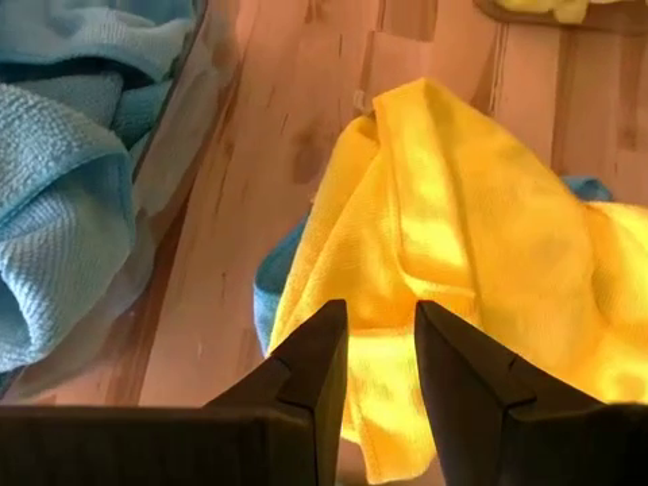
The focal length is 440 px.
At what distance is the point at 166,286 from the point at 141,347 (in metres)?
0.036

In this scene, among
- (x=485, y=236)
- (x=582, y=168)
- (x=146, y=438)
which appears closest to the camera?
(x=146, y=438)

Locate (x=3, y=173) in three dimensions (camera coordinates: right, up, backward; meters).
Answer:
(-0.099, 0.022, -0.140)

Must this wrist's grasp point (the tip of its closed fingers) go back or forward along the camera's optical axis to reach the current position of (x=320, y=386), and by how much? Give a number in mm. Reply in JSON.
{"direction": "back", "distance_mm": 44}

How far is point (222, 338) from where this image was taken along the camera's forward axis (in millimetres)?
253

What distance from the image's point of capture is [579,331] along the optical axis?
0.745ft

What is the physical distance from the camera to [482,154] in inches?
9.69

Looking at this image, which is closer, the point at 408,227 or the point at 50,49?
the point at 50,49

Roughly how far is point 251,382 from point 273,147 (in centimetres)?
22.8

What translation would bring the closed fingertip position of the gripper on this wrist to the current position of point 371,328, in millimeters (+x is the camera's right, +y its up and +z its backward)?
(9, -23, -112)

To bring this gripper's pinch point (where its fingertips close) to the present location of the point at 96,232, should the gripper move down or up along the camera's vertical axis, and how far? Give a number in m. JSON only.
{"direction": "up", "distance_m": 0.024}

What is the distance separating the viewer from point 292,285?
0.235 m

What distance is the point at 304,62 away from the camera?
29.0 centimetres

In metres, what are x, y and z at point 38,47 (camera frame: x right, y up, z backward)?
(-0.116, 0.079, -0.183)

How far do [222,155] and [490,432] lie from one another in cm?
24.4

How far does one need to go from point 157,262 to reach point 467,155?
19.0cm

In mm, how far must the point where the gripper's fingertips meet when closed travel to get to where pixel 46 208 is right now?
118

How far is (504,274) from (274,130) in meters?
0.163

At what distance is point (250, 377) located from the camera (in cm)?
6.7

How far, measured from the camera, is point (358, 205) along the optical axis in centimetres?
23.8

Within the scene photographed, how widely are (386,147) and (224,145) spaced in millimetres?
103

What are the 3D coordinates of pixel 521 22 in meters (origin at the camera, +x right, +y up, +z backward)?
(0.138, 0.155, -0.299)

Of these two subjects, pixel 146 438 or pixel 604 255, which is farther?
pixel 604 255

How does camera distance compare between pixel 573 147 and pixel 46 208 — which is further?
pixel 573 147

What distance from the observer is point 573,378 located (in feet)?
0.733

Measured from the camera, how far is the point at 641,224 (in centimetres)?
21.9

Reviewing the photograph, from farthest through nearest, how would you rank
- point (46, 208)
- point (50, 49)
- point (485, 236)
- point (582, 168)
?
point (582, 168) > point (485, 236) > point (50, 49) > point (46, 208)
